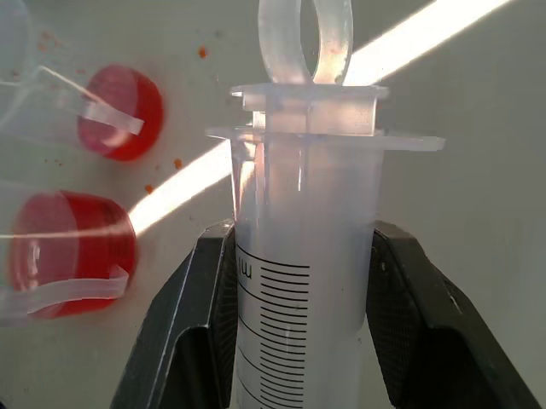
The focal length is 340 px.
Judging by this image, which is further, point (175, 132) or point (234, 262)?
point (175, 132)

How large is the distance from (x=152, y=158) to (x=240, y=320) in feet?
0.617

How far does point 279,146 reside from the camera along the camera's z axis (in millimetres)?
71

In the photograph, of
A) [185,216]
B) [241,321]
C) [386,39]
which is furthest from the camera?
[185,216]

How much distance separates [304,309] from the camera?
0.250 feet

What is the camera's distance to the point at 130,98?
0.731 ft

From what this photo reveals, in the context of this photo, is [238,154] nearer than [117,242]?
Yes

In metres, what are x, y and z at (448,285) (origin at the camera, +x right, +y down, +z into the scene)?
(0.034, 0.016, 0.063)

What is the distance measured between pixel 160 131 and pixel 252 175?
7.36 inches

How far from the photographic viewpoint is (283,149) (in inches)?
2.80

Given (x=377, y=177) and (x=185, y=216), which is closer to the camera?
(x=377, y=177)

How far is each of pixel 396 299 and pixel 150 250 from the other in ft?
0.675

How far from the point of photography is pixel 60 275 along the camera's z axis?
0.197 meters

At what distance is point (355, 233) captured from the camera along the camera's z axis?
2.94 inches

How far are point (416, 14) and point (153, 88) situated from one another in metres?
0.173

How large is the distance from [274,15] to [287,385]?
0.281 ft

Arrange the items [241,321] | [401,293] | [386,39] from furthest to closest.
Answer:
1. [386,39]
2. [241,321]
3. [401,293]

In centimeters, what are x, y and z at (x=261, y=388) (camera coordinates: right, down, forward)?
(-0.2, 4.8, 8.7)

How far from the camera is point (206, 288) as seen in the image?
2.53 inches

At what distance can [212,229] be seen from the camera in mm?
83

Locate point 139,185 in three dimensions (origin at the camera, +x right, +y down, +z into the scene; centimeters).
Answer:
(-9.6, -1.4, 24.9)

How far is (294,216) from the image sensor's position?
72 millimetres

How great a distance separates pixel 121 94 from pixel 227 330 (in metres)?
0.199
